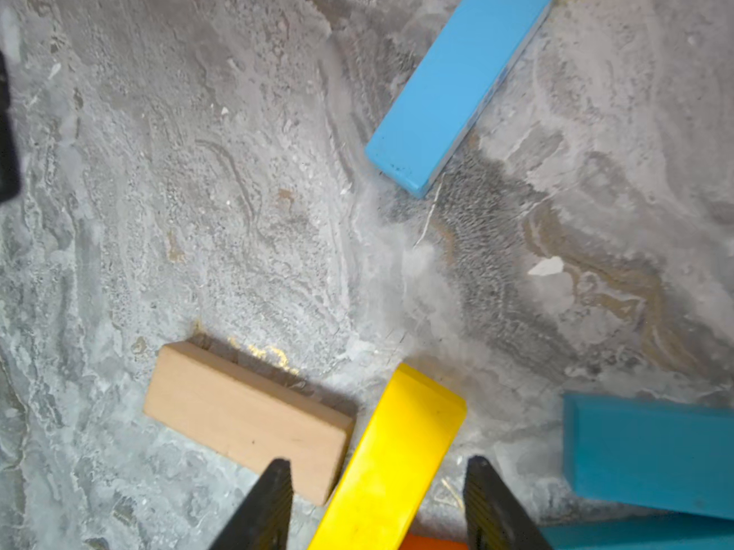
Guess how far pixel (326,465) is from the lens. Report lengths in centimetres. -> 15.0 centimetres
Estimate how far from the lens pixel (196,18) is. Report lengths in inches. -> 7.4 inches
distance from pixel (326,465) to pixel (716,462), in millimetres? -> 132 millimetres
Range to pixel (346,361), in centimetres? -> 16.3 centimetres
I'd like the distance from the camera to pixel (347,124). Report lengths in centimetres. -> 16.7 centimetres
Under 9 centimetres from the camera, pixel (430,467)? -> No
